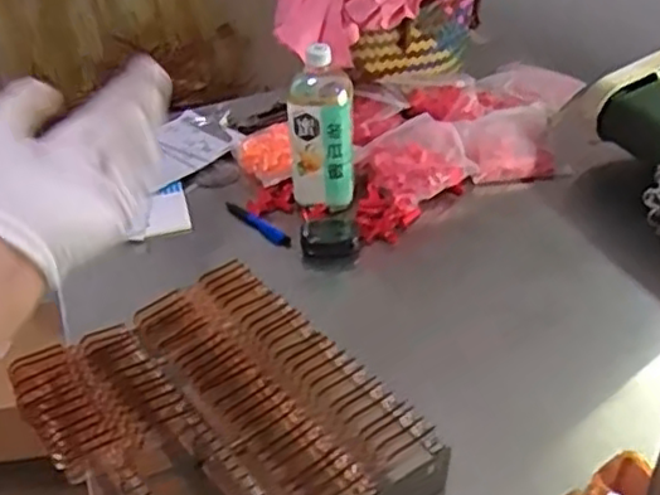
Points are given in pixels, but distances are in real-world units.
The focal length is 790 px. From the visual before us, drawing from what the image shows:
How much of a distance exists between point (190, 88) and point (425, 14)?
3.392 feet

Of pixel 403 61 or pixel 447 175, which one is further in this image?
pixel 403 61

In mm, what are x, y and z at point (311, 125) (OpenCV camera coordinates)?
(-23, -153, 980)

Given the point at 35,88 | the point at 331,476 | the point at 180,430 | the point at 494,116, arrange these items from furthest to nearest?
the point at 494,116
the point at 180,430
the point at 331,476
the point at 35,88

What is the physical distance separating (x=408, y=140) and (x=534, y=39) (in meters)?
0.92

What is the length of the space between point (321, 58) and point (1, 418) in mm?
637

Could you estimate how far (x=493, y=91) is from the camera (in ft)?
4.04

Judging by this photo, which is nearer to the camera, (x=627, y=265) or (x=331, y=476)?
(x=331, y=476)

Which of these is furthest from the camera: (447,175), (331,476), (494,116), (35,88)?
(494,116)

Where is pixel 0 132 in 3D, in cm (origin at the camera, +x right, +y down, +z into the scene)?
(-19.6, -6.8, 45.2)

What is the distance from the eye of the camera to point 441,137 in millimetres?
1133

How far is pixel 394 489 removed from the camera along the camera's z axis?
0.67 m

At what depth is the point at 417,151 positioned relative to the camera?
1.12m

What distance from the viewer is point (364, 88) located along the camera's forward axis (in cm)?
120.8

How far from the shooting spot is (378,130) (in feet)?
3.78

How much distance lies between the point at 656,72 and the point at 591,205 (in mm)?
200

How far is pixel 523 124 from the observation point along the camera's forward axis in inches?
43.95

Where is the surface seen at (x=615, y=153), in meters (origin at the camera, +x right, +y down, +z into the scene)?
(0.401, -0.135, 1.151)

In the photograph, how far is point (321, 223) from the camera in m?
1.04

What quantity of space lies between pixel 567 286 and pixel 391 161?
1.028ft

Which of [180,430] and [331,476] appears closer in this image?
[331,476]

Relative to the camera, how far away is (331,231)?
1018mm

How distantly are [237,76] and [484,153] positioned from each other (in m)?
1.58
